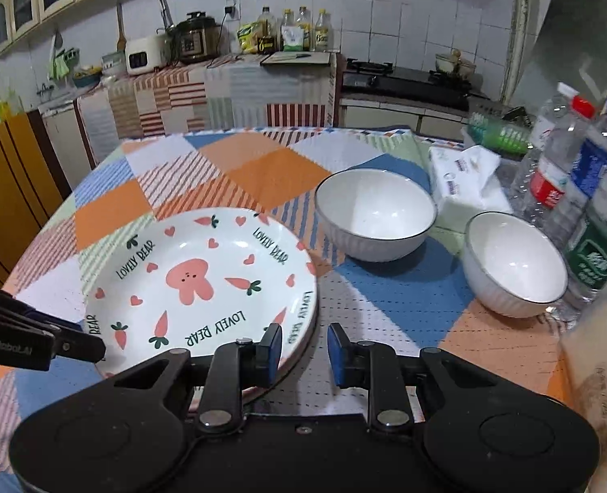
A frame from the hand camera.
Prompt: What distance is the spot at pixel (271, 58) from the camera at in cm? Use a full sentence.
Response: The distance from the camera to the spot at pixel (271, 58) is 109.3cm.

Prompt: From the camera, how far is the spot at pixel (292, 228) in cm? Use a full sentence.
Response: The distance from the camera to the spot at pixel (292, 228) is 34.4cm.

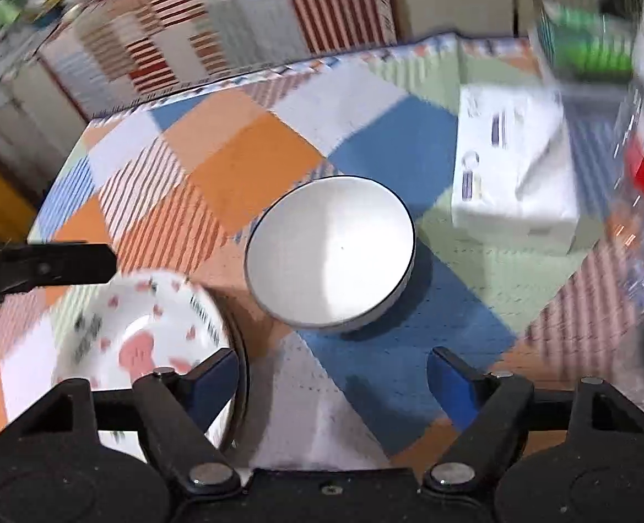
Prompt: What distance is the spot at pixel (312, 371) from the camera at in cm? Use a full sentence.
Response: The distance from the camera to the spot at pixel (312, 371) is 29.7cm.

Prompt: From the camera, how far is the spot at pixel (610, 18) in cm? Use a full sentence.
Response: The distance from the camera to the spot at pixel (610, 18) is 24.4cm.

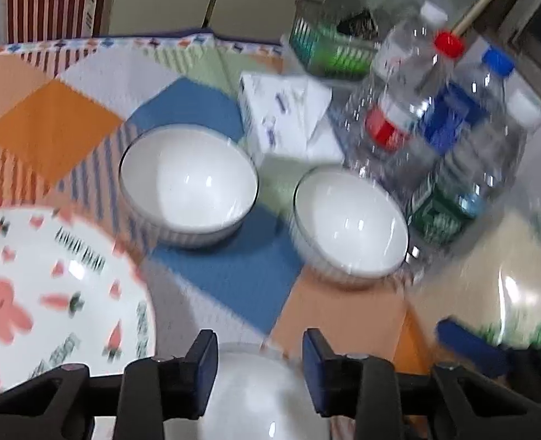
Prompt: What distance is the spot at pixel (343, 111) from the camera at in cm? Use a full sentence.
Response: The distance from the camera to the spot at pixel (343, 111) is 53.9cm.

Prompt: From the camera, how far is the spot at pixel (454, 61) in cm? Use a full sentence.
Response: The distance from the camera to the spot at pixel (454, 61) is 36.2cm.

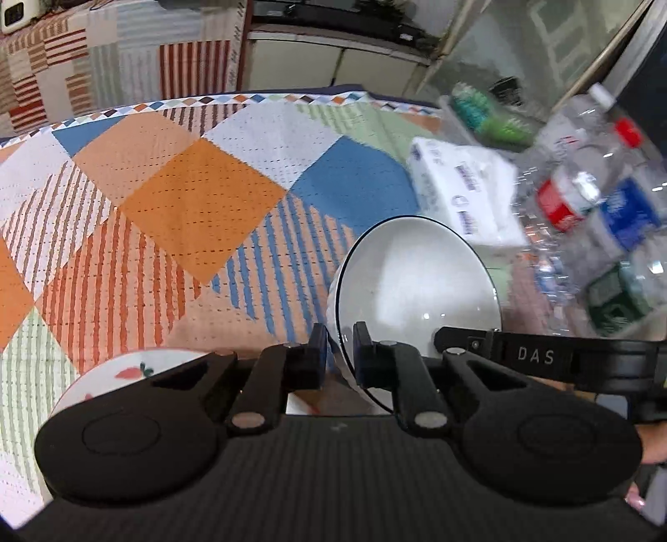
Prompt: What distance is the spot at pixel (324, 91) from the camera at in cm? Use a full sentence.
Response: The distance from the camera to the spot at pixel (324, 91) is 40.3cm.

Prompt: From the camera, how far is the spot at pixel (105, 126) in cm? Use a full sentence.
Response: The distance from the camera to the spot at pixel (105, 126) is 27.6cm.

